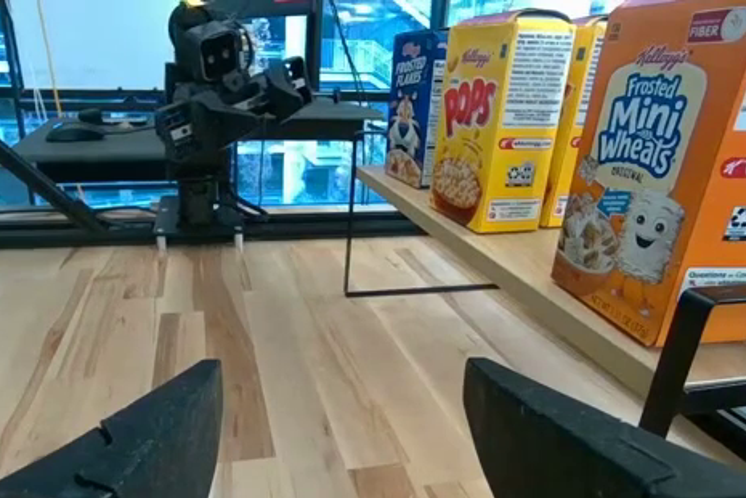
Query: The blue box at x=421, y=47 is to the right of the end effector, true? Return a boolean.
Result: True
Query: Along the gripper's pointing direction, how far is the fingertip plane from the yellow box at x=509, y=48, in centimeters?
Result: 21.5 centimeters.
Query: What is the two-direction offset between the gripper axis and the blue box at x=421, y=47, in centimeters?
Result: Right by 8.9 centimeters and up by 9.2 centimeters.
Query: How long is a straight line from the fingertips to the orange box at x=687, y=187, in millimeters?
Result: 152 millimeters.
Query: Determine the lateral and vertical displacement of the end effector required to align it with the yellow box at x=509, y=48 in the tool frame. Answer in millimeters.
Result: Right by 103 millimeters and up by 79 millimeters.
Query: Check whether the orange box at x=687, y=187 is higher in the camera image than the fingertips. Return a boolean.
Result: True.
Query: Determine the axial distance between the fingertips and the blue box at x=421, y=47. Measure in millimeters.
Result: 375 millimeters.
